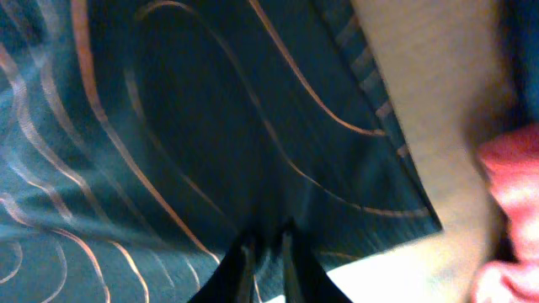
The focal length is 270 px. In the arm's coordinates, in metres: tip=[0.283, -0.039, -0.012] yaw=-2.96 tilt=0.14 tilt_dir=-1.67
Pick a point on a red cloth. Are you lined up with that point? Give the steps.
Red cloth: at (508, 281)
Spot straight below the gripper: (266, 247)
Offset right in the picture ≈ 0.085 m
Offset up in the picture ≈ -0.009 m
Picture right, in the arm's axes = (cos(yaw), sin(yaw)) = (cos(-2.96), sin(-2.96)) = (-0.984, -0.181)
Picture up, in the arm's axes = (-sin(yaw), cos(yaw)) = (0.181, -0.984)
Move = offset right * picture right + offset up * picture up = 0.085 * (-0.984, -0.181) + (-0.009) * (0.181, -0.984) = (-0.085, -0.007) m
New position = tip + move = (0.283, -0.039) + (-0.085, -0.007) = (0.198, -0.046) m
Length of the move = sqrt((-0.085)^2 + (-0.007)^2) = 0.085 m
Lined up (within 0.02 m)? 0.085 >= 0.02, so no
